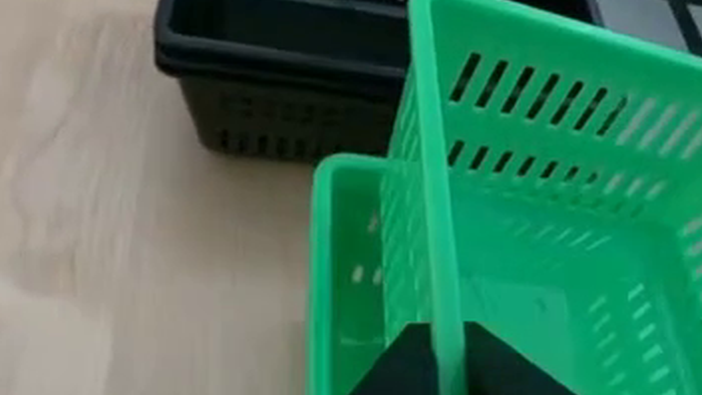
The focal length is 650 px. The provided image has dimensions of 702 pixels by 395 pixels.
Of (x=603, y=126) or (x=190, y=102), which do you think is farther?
(x=190, y=102)

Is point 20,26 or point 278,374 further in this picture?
point 20,26

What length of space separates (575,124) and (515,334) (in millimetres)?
60

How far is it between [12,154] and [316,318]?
14.2cm

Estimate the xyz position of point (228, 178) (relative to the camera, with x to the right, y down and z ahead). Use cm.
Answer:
(-4.6, -0.7, 24.7)

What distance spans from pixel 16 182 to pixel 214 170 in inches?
2.65

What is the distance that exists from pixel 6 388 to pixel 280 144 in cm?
11.7

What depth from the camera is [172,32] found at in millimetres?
198

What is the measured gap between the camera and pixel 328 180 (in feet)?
0.58

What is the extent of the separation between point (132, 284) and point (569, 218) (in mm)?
142

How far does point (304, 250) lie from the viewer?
234 millimetres

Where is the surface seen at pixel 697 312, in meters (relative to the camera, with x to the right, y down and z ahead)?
(0.102, 0.034, 0.185)

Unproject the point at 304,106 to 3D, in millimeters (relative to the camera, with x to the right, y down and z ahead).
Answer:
(-15, -29, 214)

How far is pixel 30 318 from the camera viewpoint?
0.659ft

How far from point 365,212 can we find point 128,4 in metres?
0.17

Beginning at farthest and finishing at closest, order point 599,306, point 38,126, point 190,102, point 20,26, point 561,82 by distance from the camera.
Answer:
1. point 20,26
2. point 38,126
3. point 190,102
4. point 599,306
5. point 561,82

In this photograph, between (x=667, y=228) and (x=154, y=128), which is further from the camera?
(x=154, y=128)

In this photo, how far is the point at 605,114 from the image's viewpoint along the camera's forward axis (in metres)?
0.18

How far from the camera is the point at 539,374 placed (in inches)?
3.22

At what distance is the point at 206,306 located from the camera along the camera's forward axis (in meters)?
0.21

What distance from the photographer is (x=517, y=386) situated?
0.254 feet

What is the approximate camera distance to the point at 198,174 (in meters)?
0.24

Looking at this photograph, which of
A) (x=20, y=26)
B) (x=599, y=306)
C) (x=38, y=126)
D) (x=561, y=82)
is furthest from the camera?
(x=20, y=26)
